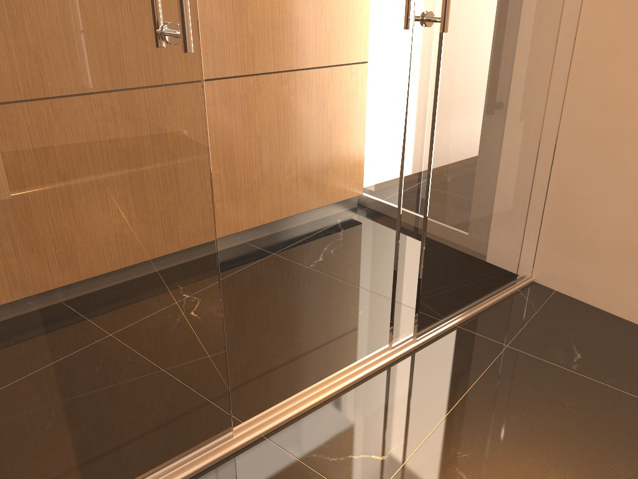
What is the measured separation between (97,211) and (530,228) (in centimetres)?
200

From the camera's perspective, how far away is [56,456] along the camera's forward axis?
140 centimetres

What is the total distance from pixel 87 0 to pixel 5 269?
0.58 m

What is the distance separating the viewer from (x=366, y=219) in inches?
138

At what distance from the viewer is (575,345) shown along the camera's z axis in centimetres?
228

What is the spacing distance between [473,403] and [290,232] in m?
1.65

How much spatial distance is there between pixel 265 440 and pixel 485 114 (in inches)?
54.9

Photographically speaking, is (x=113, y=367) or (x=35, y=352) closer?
(x=35, y=352)

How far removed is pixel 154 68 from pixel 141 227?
0.37 meters

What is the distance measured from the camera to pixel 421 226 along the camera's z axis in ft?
6.81

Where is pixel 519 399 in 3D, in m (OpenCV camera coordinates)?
(0.72, 0.57, 1.98)

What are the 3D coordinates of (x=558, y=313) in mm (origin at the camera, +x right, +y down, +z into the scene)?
(1085, 334, 2502)

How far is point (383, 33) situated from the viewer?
3187 millimetres

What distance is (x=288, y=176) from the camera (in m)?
3.16

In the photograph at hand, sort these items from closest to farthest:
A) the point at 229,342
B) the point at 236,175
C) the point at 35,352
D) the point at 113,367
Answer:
the point at 35,352
the point at 113,367
the point at 229,342
the point at 236,175

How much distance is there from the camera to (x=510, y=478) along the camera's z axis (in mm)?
1667

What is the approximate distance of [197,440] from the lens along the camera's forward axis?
5.56 ft

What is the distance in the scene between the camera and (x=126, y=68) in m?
1.20

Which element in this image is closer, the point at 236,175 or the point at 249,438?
the point at 249,438

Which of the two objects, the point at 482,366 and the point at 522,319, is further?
the point at 522,319

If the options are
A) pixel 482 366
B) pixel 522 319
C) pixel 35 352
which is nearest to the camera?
pixel 35 352

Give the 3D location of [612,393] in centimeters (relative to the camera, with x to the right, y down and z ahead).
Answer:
(107, 56, 201)

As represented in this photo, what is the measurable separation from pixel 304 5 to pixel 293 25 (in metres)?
0.12
